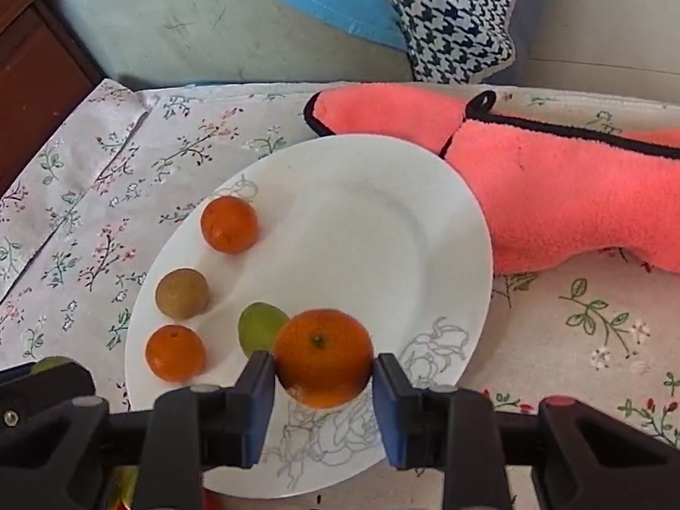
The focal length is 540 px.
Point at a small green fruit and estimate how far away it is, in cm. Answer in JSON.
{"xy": [260, 324], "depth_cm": 24.4}
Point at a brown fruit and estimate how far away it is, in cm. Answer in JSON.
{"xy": [181, 293], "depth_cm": 28.2}
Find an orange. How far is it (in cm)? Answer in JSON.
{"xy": [323, 357], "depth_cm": 13.8}
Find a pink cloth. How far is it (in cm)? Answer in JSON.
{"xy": [654, 223], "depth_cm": 18.6}
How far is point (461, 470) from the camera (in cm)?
6.9
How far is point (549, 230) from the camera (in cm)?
21.7
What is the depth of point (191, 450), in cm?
7.4
